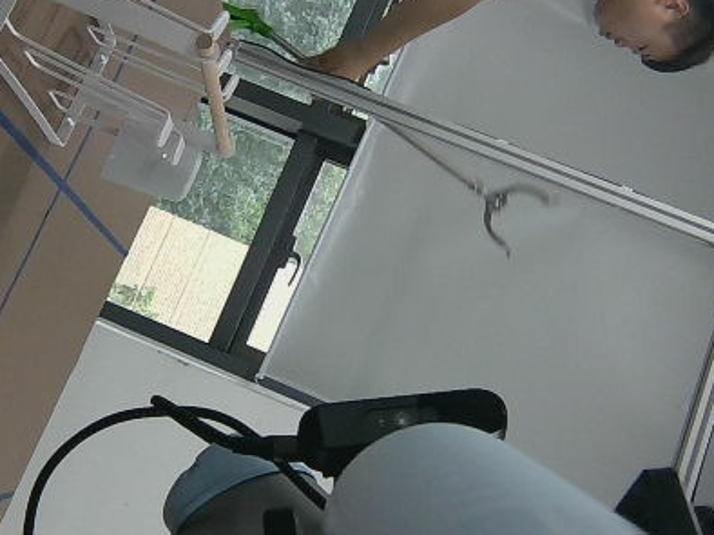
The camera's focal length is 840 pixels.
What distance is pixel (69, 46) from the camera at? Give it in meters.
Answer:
0.79 meters
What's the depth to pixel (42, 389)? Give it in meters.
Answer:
1.15 meters
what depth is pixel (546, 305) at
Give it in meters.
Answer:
2.66 meters
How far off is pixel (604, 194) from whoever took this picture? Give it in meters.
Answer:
1.37 meters
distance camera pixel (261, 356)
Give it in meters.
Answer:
2.68 meters
